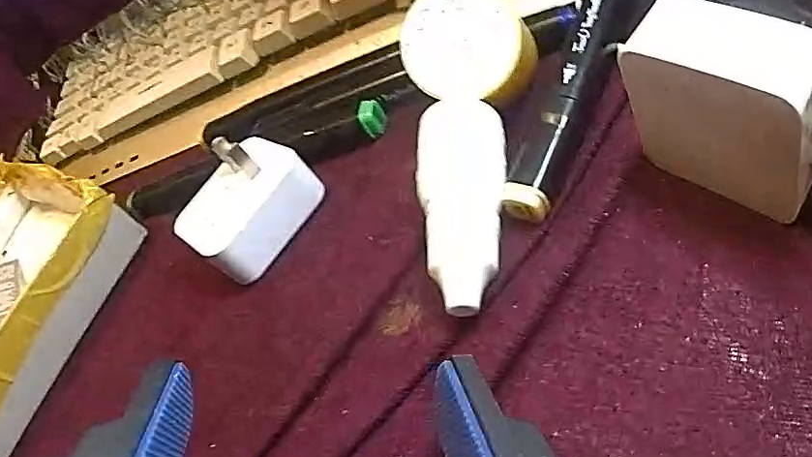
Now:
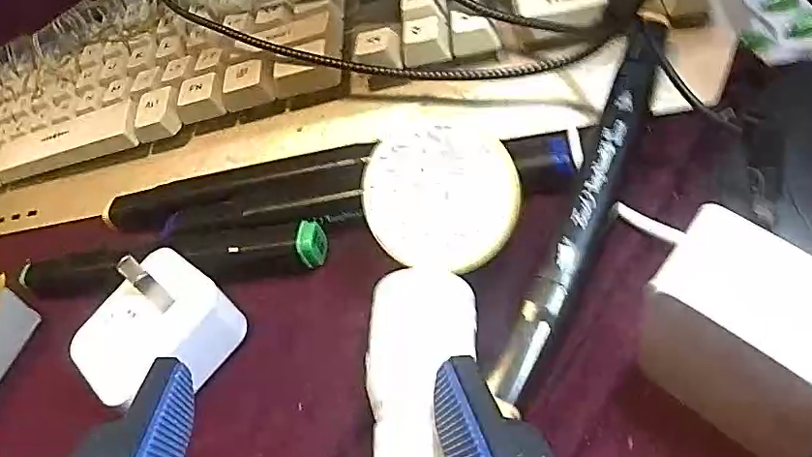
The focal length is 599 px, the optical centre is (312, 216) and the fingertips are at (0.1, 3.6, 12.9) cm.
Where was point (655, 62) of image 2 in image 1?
out of view
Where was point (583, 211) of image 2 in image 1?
[580, 42]
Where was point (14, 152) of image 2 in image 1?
[113, 110]
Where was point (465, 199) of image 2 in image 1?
[480, 41]
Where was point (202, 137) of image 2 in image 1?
[277, 65]
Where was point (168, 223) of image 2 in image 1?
[253, 129]
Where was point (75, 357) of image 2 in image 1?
[179, 233]
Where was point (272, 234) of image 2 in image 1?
[338, 115]
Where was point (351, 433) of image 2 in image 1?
[413, 250]
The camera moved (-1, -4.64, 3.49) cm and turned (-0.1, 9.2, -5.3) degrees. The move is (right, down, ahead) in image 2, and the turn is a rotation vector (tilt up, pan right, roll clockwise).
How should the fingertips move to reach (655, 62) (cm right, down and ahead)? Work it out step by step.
Same point in image 1: out of view, so can't triangulate
Depth by eye ≈ 16.4 cm
Right of the camera ≈ 11.0 cm
Down from the camera ≈ -4.9 cm
From the fingertips = (right, down, depth) - fingertips = (11.0, -4.9, 16.4) - (0.1, 3.6, 12.9) = (10.9, -8.5, 3.5) cm
Would closing now pinch that exact spot? no
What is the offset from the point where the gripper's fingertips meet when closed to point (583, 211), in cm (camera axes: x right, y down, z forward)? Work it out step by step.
Same point in image 1: (580, 42)
Lens distortion: too large to triangulate
Depth by eye ≈ 14.4 cm
Right of the camera ≈ 7.0 cm
Down from the camera ≈ -0.1 cm
From the fingertips = (right, down, depth) - fingertips = (7.0, -0.1, 14.4) - (0.1, 3.6, 12.9) = (6.9, -3.7, 1.5) cm
Would closing now pinch that exact spot? no
